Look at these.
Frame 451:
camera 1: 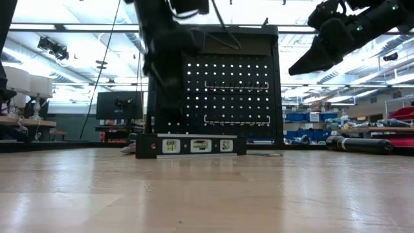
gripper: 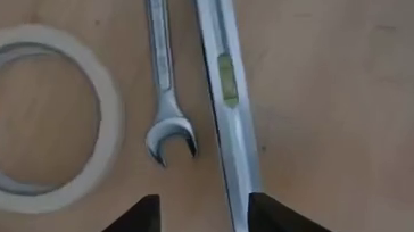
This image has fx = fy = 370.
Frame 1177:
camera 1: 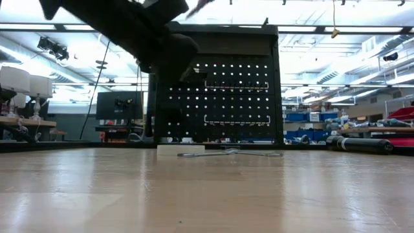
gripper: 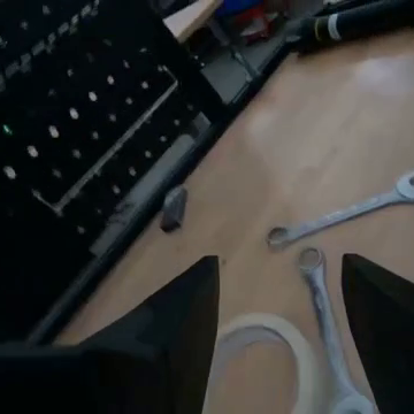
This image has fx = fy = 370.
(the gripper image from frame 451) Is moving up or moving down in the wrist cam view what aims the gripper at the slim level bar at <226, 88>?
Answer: Up
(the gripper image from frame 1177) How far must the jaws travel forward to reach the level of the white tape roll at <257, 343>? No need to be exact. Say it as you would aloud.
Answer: Thirteen centimetres
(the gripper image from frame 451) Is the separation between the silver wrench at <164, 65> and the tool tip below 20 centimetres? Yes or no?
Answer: Yes
